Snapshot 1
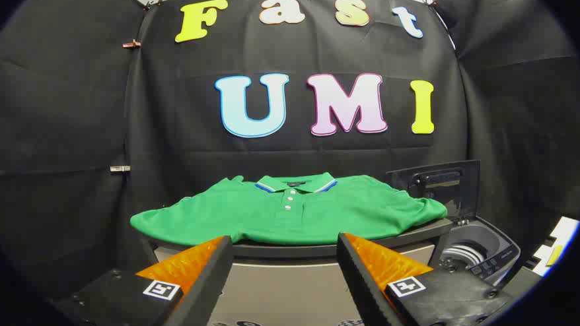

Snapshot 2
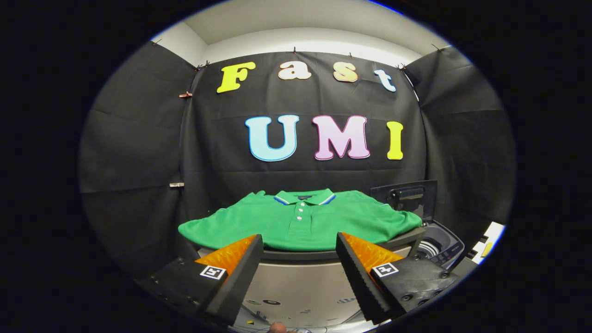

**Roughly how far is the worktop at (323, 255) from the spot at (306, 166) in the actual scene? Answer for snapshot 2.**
770 mm

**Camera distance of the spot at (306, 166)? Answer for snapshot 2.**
903 mm

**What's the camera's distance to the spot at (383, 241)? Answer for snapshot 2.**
139 mm

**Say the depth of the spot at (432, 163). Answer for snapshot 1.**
952 mm

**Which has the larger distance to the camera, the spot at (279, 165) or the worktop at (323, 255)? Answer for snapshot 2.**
the spot at (279, 165)

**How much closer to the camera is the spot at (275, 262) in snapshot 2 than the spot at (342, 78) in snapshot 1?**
738 mm

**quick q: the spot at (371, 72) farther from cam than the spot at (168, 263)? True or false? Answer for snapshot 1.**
true

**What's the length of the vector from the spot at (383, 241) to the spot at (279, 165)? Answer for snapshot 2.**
795 mm

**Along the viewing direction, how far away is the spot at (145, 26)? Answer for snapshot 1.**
781 mm

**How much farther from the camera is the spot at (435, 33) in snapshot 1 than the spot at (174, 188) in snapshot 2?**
116 mm

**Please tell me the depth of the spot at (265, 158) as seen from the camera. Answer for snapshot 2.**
879 mm

